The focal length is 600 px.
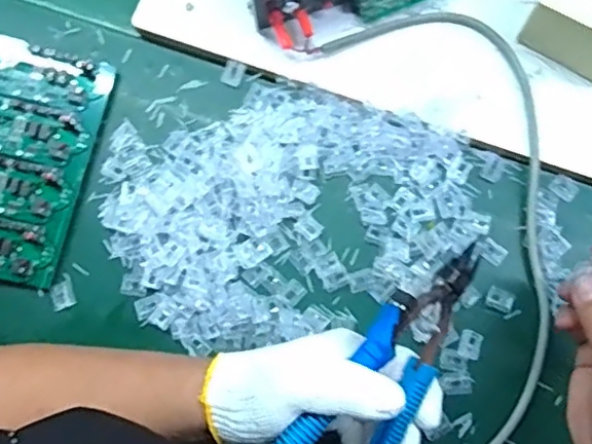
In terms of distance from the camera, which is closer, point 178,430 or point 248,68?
point 178,430

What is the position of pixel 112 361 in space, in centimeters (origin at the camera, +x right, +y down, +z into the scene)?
(-12.5, 9.5, 42.5)

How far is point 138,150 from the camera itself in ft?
1.65

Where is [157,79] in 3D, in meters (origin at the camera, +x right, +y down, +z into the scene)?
(-0.118, -0.122, 0.517)

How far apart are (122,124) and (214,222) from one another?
0.12m

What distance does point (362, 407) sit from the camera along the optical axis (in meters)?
0.34

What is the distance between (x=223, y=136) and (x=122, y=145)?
84 mm

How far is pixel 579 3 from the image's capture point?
434 mm

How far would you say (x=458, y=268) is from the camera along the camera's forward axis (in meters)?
0.39

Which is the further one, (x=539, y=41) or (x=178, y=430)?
(x=539, y=41)

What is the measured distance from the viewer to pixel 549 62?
491 millimetres

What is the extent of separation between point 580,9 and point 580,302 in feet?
0.72

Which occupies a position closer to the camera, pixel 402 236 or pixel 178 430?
pixel 178 430

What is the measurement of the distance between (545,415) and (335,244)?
0.20 meters

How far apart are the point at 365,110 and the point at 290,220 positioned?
0.360 ft

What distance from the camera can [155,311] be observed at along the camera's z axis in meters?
0.48

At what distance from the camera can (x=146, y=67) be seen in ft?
1.70

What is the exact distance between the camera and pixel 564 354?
45.4cm

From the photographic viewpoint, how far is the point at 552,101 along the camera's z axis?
0.48 m

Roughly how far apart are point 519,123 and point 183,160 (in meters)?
0.28

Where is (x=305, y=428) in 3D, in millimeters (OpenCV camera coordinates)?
(6, 120, 357)
